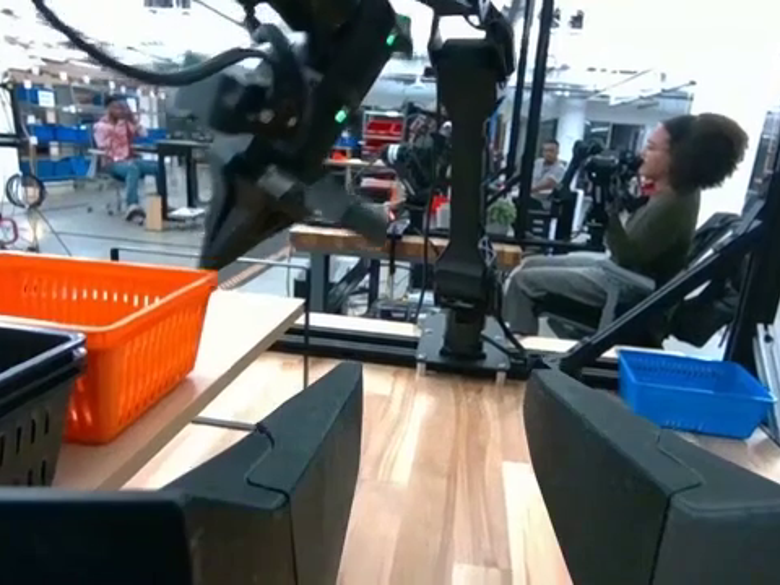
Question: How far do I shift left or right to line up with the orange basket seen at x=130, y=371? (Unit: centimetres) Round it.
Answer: left: 15 centimetres

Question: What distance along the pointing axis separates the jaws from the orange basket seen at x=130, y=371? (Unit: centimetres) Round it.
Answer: 15 centimetres

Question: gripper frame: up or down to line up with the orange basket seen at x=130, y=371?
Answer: down

